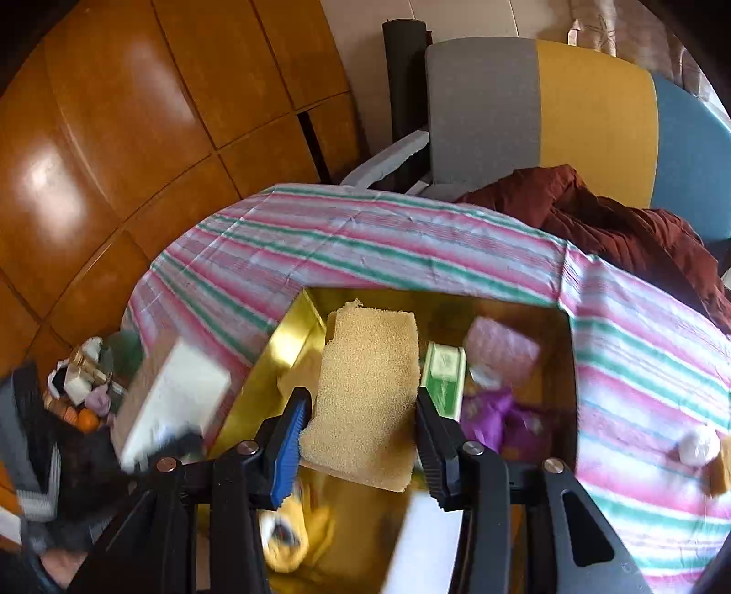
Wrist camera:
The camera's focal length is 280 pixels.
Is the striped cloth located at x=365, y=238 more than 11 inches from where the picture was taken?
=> Yes.
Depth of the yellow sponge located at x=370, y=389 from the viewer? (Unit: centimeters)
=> Roughly 10.5 centimeters.
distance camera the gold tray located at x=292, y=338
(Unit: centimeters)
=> Roughly 30.0 centimeters.
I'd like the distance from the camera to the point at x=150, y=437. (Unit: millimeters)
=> Roughly 128 millimeters.
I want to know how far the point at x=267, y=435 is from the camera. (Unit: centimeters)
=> Roughly 8.5 centimeters.
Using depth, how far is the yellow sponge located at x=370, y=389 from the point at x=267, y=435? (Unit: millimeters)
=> Roughly 42 millimeters.
